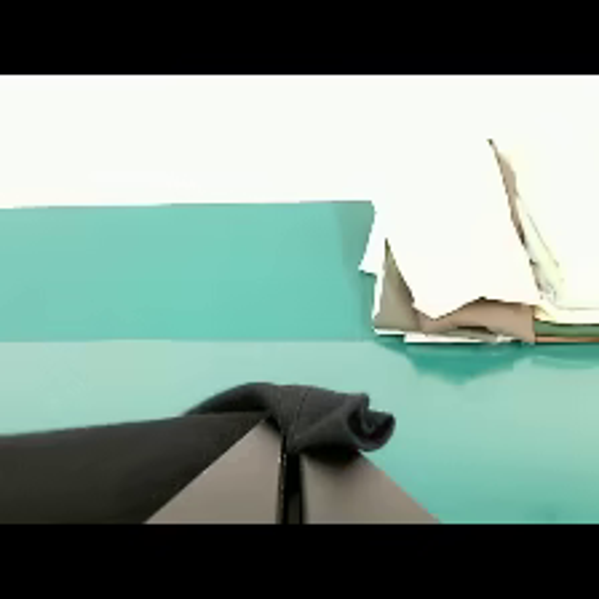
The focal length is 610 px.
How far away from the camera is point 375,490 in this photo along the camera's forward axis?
117 millimetres

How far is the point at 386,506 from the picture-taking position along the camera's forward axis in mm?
111

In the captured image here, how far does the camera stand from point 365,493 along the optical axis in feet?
0.385

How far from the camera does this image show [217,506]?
10.9 cm

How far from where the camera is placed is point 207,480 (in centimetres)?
12.0

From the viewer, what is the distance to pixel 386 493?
0.383 feet
